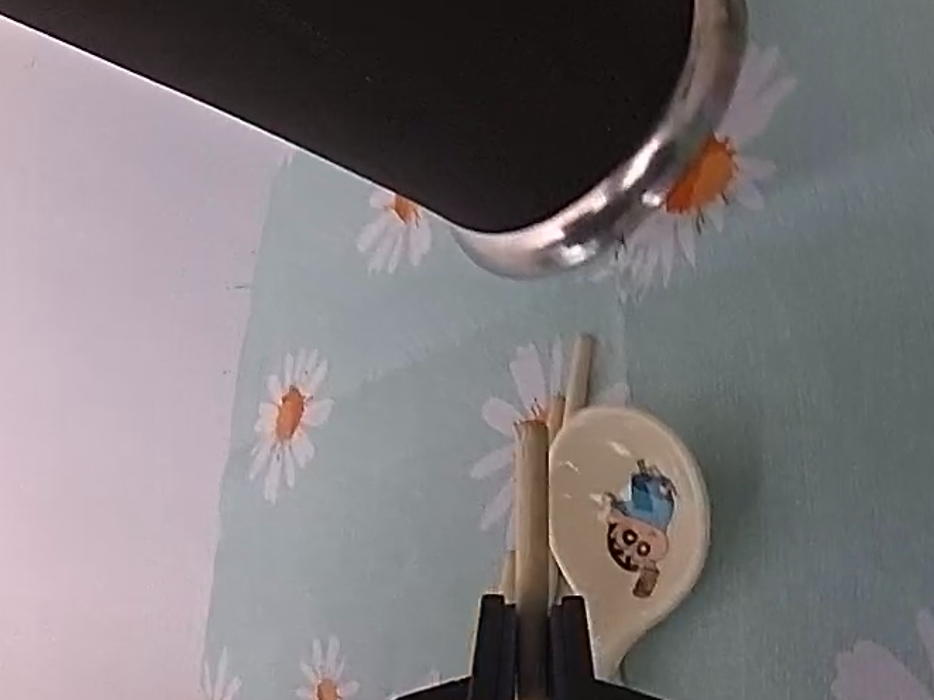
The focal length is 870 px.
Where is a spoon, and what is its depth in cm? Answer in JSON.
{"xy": [631, 520], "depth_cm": 18.8}
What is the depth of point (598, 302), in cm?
21.9
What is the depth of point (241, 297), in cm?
159.7
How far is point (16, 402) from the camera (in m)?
1.249
